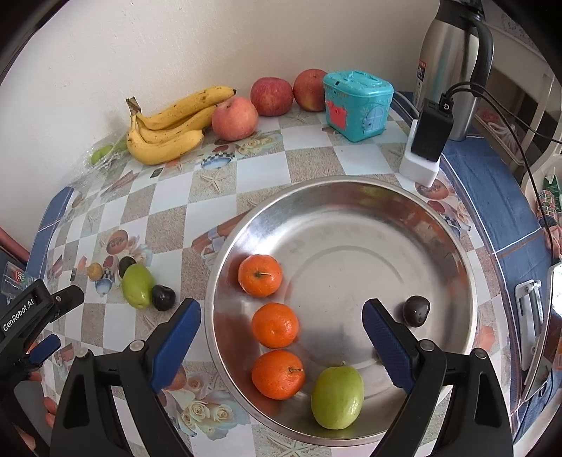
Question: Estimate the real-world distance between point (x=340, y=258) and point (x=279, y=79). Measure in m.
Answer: 0.316

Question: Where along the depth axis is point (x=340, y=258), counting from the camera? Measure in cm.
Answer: 19.9

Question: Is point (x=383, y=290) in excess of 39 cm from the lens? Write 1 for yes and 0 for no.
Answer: 0

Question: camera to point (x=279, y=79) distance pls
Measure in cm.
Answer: 29.5

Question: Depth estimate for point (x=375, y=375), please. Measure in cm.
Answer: 14.5

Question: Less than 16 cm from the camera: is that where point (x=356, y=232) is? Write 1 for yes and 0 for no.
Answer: 0

